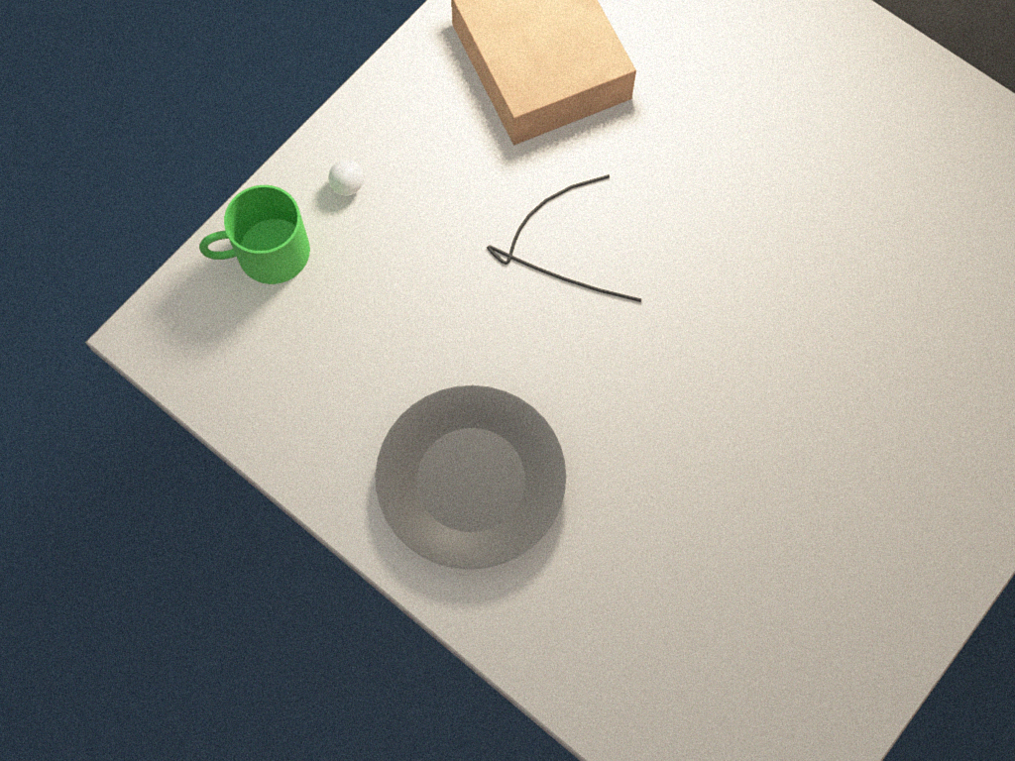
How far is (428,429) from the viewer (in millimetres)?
1571

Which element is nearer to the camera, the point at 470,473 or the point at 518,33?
the point at 470,473

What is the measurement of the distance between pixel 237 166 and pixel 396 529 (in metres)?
1.162

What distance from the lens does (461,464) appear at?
1563 millimetres

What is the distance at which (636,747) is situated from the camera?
146.2 centimetres

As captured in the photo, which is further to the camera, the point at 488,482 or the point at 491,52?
the point at 491,52

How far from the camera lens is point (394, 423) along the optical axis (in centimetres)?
156.0

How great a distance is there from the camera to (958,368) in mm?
1609

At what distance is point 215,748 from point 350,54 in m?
1.259

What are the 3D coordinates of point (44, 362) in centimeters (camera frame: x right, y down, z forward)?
(-78.9, -3.1, 235.0)

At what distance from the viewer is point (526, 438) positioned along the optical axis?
61.67 inches

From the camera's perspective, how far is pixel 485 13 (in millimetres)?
1693

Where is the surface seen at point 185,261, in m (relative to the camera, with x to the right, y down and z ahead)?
(-0.385, -0.143, 1.651)

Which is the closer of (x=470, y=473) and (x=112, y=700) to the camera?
(x=470, y=473)

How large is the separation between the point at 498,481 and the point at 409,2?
1.340 m

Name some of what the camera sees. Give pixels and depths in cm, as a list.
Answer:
- ball (346,177): 164.5 cm
- mug (263,230): 166.1 cm

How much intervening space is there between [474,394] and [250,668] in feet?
2.720

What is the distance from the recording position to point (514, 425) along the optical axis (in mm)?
1571
